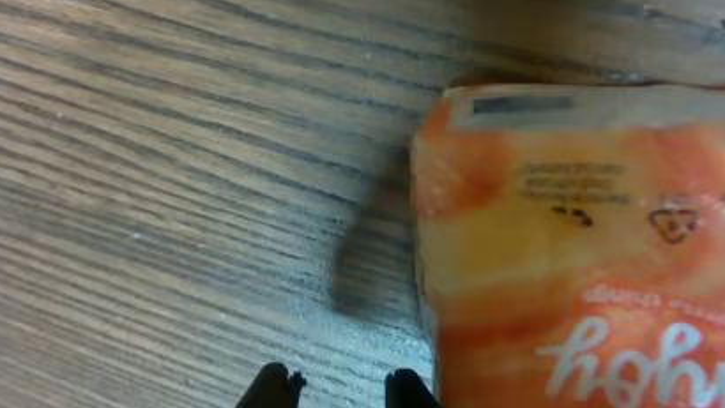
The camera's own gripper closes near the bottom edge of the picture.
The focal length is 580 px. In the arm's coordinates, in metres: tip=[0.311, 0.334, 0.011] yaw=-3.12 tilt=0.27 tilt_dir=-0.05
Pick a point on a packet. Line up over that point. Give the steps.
Packet: at (672, 232)
Spot straight below the gripper: (376, 339)
Gap right in the picture ≈ 0.039 m
Gap up in the picture ≈ 0.040 m
Picture right, in the arm's axes = (cos(yaw), sin(yaw)) = (cos(-3.12), sin(-3.12)) = (-1.000, -0.022)
Picture up, in the arm's axes = (-sin(yaw), cos(yaw)) = (0.022, -1.000)
Move = gap right × picture right + gap up × picture up = 0.039 × (-1.000, -0.022) + 0.040 × (0.022, -1.000) = (-0.038, -0.041) m
New position = tip + move = (0.311, 0.334) + (-0.038, -0.041) = (0.273, 0.293) m
Distance to move = √((-0.038)² + (-0.041)²) = 0.056 m
Already lined up (within 0.02 m)? 0.056 ≥ 0.02, so no
